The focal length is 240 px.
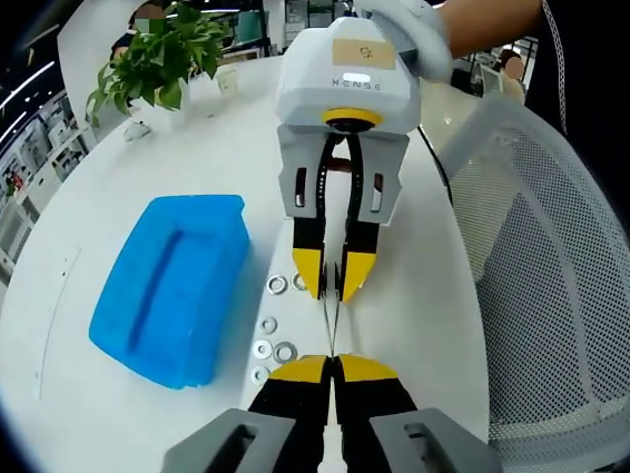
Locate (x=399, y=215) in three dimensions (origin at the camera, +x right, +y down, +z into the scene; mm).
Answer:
(94, -25, 252)

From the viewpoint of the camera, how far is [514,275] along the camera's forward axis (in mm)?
189

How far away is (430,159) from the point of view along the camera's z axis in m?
0.327

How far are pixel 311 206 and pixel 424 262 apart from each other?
5.15 inches

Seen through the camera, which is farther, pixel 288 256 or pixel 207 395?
pixel 288 256

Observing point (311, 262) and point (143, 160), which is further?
point (143, 160)

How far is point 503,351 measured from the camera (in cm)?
16.5

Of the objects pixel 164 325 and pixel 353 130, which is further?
pixel 164 325

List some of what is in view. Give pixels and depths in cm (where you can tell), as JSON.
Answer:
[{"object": "mesh office chair", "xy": [559, 269]}, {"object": "container", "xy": [170, 288], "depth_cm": 20.2}, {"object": "tweezers", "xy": [333, 350]}]

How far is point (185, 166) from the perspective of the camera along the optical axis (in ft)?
1.153

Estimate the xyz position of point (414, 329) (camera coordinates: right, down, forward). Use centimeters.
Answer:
(8.2, 7.7, 17.1)

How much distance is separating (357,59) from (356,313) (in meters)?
0.176

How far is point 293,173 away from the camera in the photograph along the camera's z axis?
5.97 inches

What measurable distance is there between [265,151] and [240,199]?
181mm

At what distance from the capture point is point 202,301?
5.74 inches

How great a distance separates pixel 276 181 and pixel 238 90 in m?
0.574

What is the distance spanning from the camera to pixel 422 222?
24.5 cm

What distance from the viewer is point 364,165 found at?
14.3cm
